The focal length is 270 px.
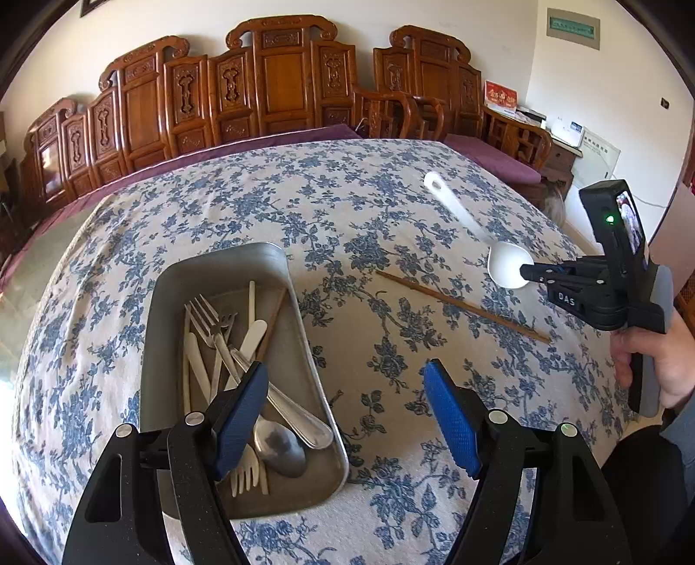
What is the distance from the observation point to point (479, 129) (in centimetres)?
123.2

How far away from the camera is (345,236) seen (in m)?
0.323

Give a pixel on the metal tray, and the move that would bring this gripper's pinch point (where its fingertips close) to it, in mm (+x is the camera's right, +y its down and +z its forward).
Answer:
(226, 278), offset (-116, -51, 109)

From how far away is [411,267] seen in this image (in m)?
0.293

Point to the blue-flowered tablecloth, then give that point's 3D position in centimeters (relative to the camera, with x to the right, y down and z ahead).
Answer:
(348, 209), at (0.2, -12.3, 36.7)

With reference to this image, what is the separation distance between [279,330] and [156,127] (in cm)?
131.5

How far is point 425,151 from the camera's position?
59.7cm

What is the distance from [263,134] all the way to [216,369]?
47.50 inches

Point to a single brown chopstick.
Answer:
(461, 306)

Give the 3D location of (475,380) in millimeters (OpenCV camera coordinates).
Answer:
(111, 73, 204)

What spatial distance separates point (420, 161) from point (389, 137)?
39.3cm

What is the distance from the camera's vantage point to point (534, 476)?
139 millimetres

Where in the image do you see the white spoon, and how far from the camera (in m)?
(504, 270), 0.268 m

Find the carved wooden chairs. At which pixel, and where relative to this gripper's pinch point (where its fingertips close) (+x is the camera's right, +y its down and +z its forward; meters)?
(282, 87), offset (-0.294, -0.992, 0.797)

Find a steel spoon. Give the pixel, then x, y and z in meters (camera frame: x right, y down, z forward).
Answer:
[278, 448], at (-0.046, 0.102, 0.154)

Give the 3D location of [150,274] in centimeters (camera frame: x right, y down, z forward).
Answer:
(-24.9, -2.7, 27.2)

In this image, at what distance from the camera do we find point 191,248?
1.003 feet

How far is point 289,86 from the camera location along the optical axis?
0.933 metres

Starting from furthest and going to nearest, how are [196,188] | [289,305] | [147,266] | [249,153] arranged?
[249,153], [196,188], [147,266], [289,305]

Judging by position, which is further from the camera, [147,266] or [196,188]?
[196,188]

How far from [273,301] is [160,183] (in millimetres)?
498

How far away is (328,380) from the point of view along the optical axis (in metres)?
0.203

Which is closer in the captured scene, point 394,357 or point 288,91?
point 394,357
